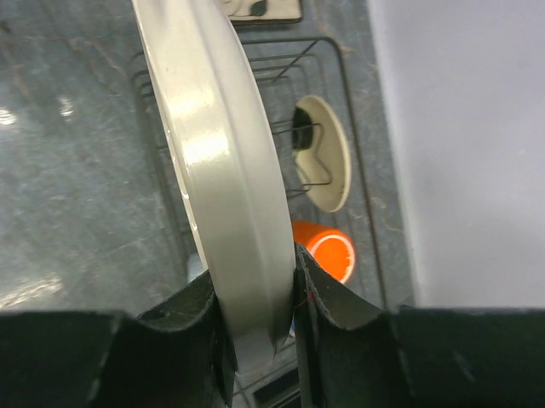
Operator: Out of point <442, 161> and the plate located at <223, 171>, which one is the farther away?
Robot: point <442, 161>
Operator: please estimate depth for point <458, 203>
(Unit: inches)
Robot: 22.1
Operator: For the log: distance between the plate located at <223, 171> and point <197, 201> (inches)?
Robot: 0.4
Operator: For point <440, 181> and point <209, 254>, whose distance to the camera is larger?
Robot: point <440, 181>
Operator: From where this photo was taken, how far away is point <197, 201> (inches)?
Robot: 3.4
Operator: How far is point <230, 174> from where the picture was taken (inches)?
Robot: 3.4
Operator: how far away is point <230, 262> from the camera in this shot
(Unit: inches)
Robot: 3.6
